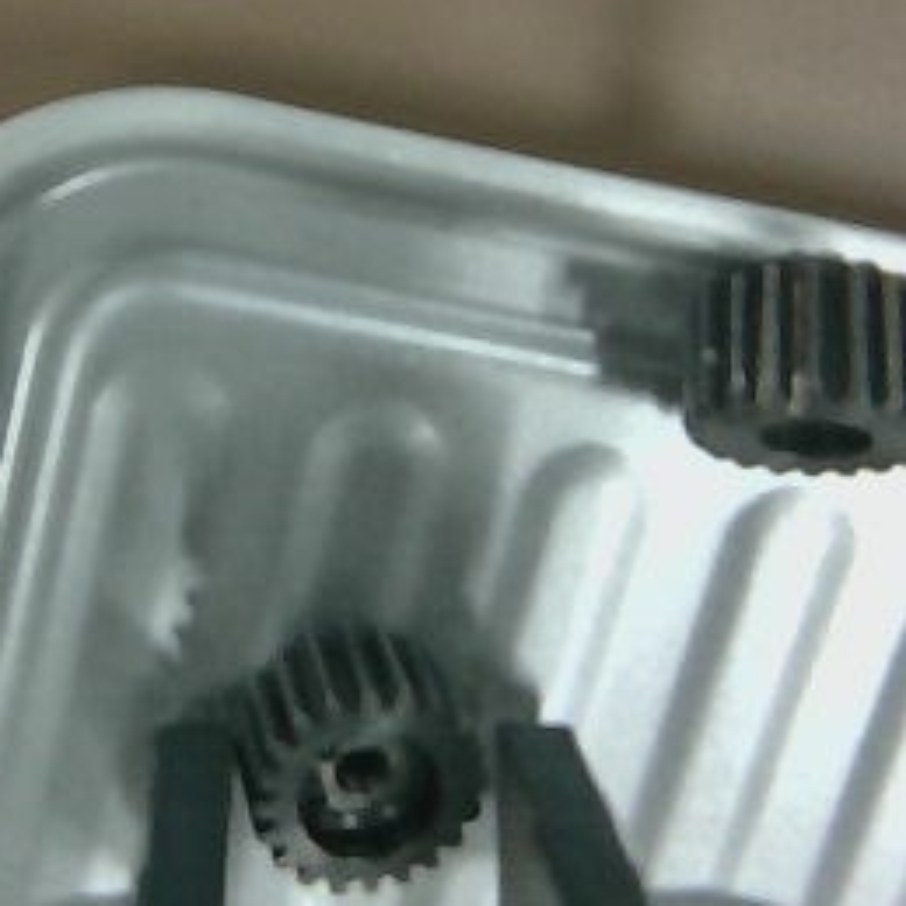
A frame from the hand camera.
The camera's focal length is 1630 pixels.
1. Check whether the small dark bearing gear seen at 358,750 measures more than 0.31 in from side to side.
yes
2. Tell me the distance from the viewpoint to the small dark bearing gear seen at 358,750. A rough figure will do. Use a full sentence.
The small dark bearing gear seen at 358,750 sits 6 in from the camera.
